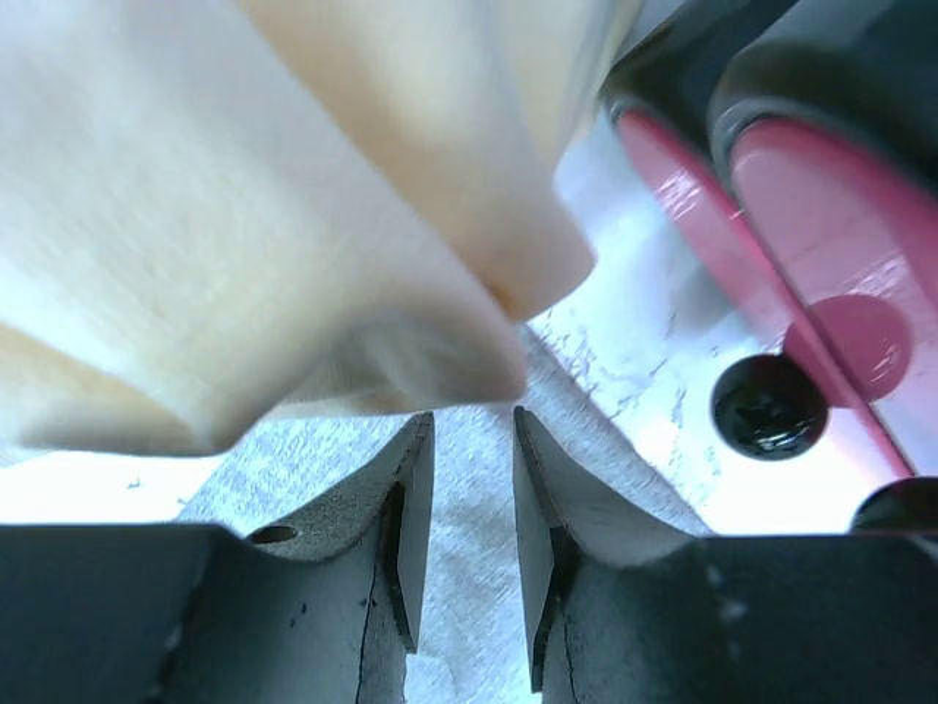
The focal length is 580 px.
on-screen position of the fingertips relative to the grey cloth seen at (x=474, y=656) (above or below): above
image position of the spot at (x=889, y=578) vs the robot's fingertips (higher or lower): lower
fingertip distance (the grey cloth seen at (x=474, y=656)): 14 centimeters
